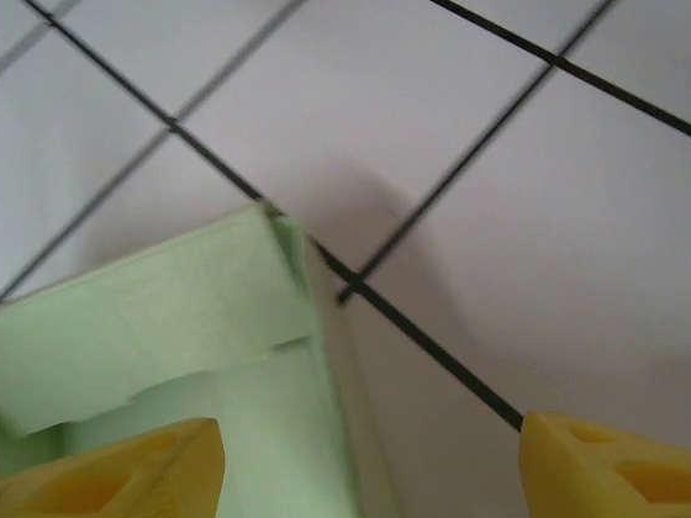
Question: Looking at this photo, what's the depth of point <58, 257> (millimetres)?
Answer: Around 183 mm.

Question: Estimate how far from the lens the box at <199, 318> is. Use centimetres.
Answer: Close to 13.3 cm.

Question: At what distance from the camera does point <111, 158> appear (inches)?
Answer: Its depth is about 7.6 in.

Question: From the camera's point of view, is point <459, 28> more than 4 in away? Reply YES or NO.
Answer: YES

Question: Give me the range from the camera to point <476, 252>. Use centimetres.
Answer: Approximately 14.6 cm.

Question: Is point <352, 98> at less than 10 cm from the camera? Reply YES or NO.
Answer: NO

